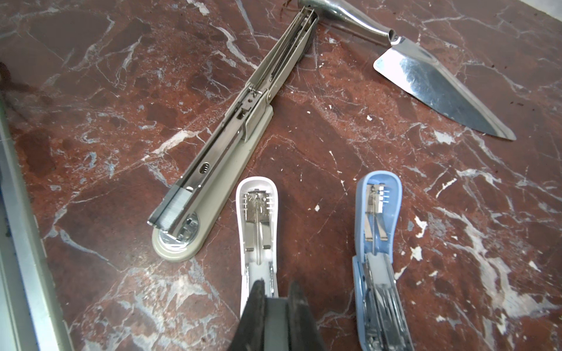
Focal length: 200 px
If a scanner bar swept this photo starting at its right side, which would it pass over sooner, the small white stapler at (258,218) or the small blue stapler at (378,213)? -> The small blue stapler
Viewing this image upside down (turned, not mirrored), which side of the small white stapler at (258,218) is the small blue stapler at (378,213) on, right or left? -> Left
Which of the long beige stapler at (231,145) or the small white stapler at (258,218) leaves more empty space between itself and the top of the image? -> The small white stapler
